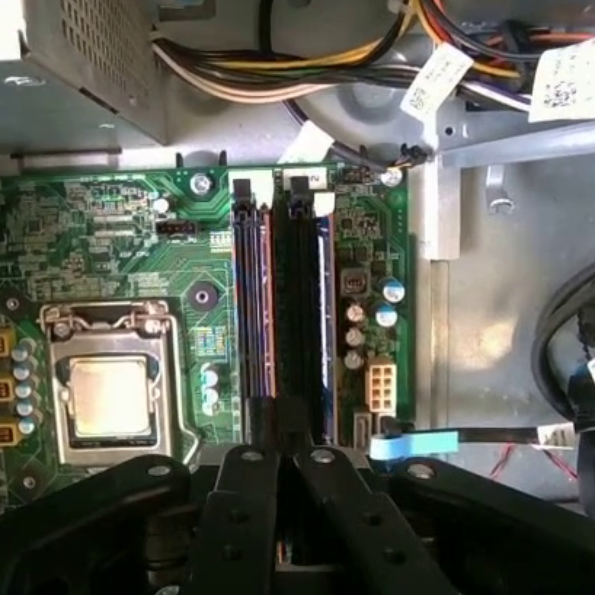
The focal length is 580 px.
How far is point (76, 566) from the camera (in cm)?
9.3
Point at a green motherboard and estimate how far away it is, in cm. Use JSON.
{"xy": [34, 330], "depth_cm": 22.7}
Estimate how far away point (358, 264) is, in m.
0.221
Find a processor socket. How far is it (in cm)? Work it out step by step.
Position in the image: (115, 352)
Edge pixels: (54, 389), (178, 373)
Span in the image = √((178 − 54)² + (389 − 373)²) = 125 px
Actual span ≈ 4.9 cm
Depth = focal length × actual span / span in the image = 580 × 4.9 / 125 = 22.7 cm
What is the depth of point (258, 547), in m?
0.082
